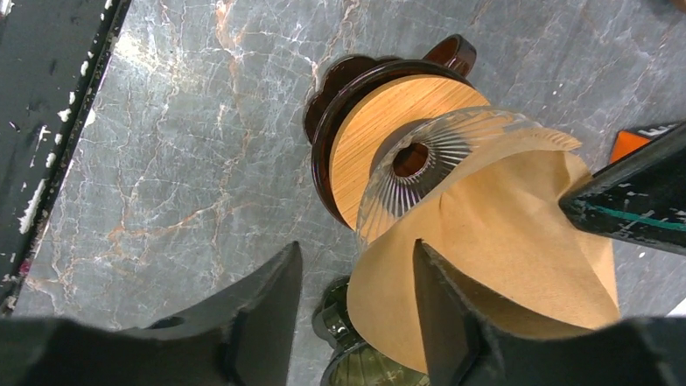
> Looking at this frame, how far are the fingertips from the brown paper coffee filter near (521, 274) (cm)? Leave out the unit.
6.7
